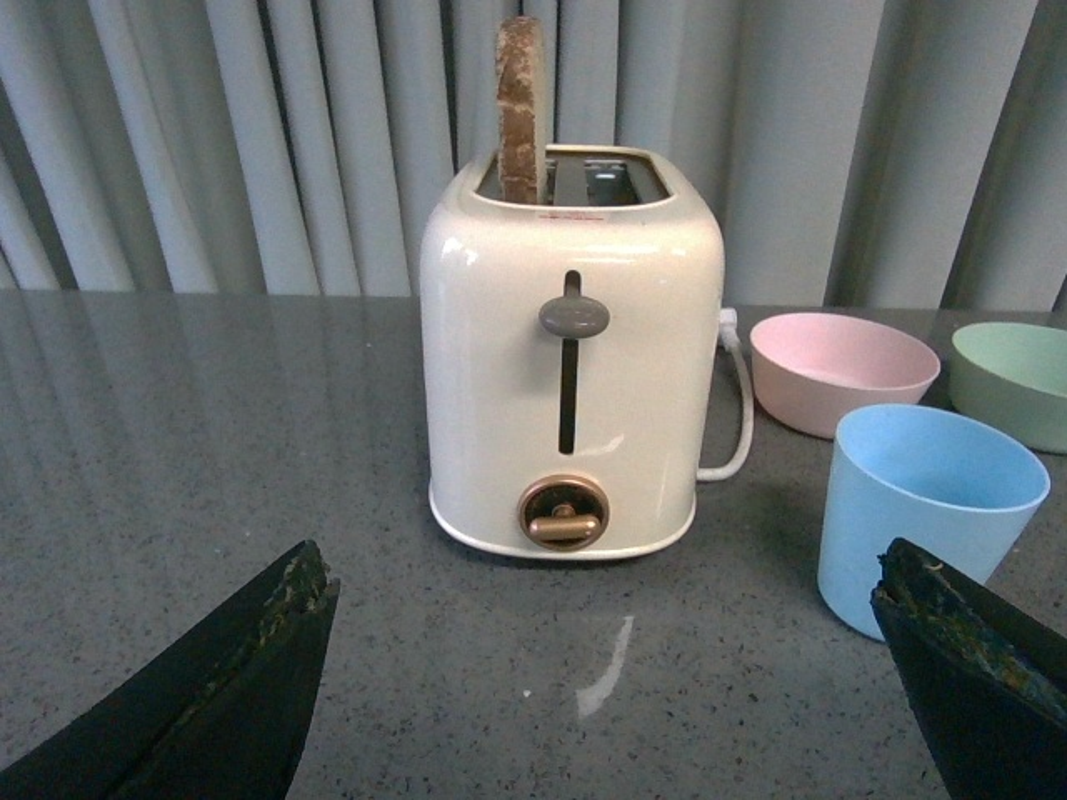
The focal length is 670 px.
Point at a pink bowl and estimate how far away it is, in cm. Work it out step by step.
Position in the image: (794, 382)
Endpoints: (754, 375), (936, 375)
Size in pixels = 936 - 754 = 182 px
Physical size ~ 10.8 cm
Depth = focal length * physical size / size in pixels = 670 * 10.8 / 182 = 39.8 cm
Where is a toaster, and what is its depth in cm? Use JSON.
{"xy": [572, 307], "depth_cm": 22.6}
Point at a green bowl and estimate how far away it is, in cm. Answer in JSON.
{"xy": [994, 350], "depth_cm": 47.7}
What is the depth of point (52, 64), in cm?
55.0
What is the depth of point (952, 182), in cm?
55.5
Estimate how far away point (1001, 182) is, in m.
0.580
